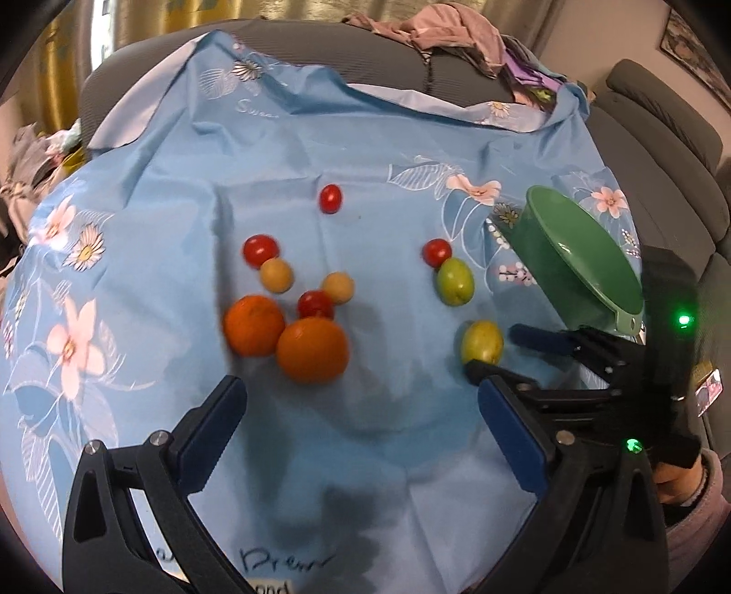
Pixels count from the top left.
Would the green bowl @ (x=602, y=302) get closer to the centre if the camera's view shifted left?
No
Suppose a calibration error shifted a marker from the brighter orange @ (x=313, y=353) to the green fruit @ (x=455, y=281). In which direction is the shift, right or left?
Right
If the brighter orange @ (x=313, y=353) and the green fruit @ (x=455, y=281) got mixed up and traded places, where would the brighter orange @ (x=313, y=353) sit relative to the green fruit @ (x=455, y=281) afterward, right or left?
Right
Hit the green bowl @ (x=602, y=302) sideways toward the nearest side edge of the frame. Which way is that, left or right?
Right
